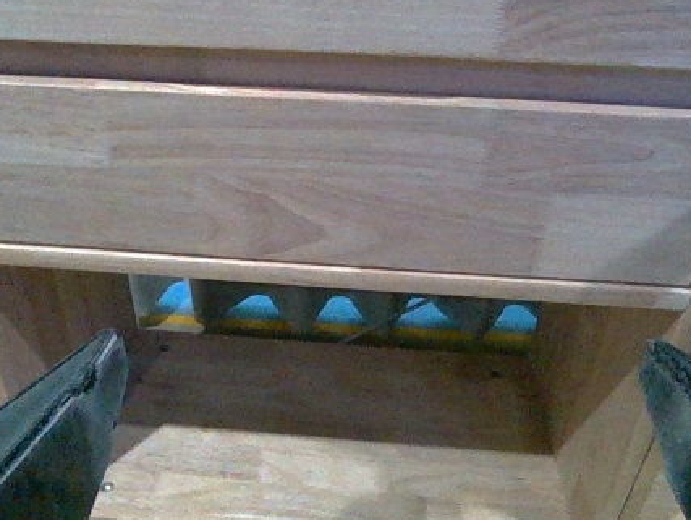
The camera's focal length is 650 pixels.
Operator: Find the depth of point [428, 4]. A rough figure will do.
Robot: 36 centimetres
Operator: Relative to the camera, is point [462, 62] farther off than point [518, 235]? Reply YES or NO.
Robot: NO
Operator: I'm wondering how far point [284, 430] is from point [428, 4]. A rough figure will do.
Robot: 57 centimetres
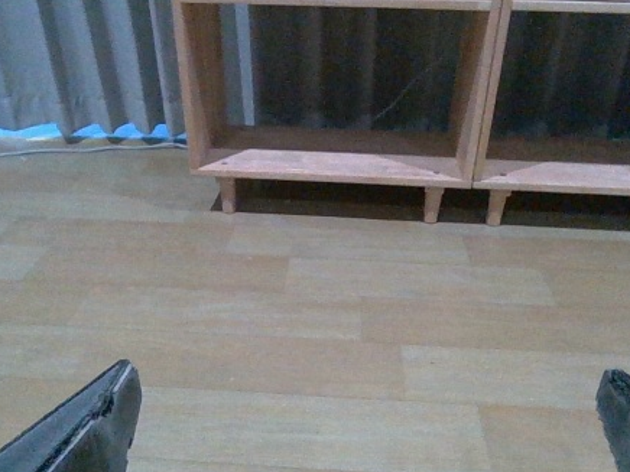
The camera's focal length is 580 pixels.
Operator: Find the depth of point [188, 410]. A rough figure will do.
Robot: 78 centimetres
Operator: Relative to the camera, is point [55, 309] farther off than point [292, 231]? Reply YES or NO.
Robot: NO
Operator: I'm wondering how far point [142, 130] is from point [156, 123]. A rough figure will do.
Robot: 5 centimetres
